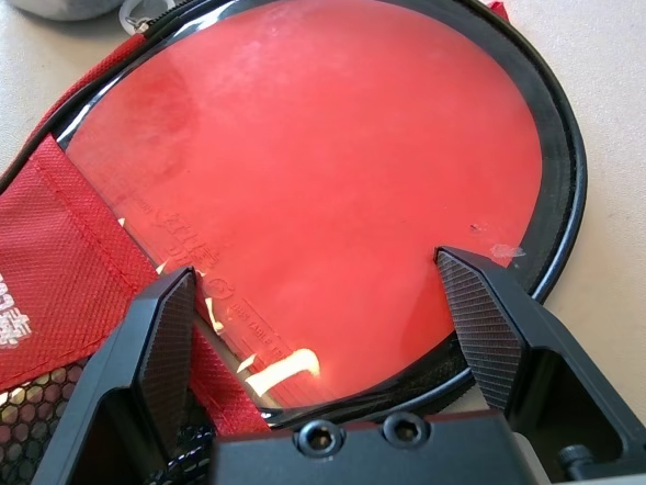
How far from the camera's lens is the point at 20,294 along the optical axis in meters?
0.126

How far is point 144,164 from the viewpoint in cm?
14.1

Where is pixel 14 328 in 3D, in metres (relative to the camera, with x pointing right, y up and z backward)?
(-0.089, -0.025, -0.123)

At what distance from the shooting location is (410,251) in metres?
0.127

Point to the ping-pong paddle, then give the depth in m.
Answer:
(337,172), 0.137 m

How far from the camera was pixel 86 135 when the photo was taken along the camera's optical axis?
14.6cm

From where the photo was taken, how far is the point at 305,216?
132 mm

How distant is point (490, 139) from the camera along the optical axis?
139 mm

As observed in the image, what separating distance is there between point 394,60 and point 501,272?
8.9cm

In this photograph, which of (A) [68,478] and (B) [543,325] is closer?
(A) [68,478]

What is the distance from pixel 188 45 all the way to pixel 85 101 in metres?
0.042

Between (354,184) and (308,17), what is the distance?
7.3 cm

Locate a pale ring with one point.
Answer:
(143, 8)

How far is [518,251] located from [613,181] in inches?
2.09

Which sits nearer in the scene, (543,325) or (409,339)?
(543,325)

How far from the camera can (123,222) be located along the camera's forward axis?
132 mm

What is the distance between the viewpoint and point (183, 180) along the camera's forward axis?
0.138 metres

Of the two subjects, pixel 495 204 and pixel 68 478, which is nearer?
pixel 68 478

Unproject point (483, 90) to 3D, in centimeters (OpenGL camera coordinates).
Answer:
(5.4, 5.1, -14.6)
